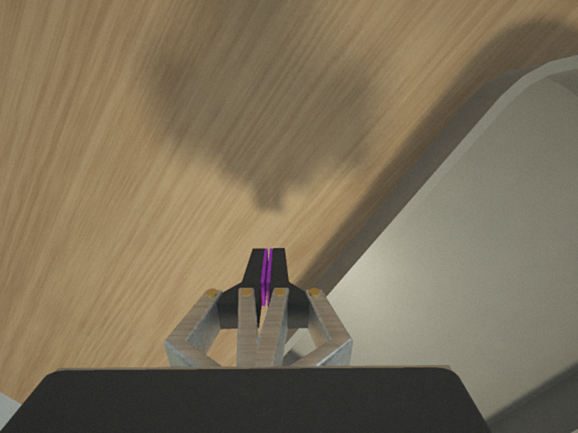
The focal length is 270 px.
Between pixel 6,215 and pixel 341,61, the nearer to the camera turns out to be pixel 341,61.
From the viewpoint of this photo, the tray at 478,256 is 7 inches away.
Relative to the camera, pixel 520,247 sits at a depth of 7 inches.
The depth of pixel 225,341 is 9 inches.
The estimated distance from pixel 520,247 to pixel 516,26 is 5 inches.
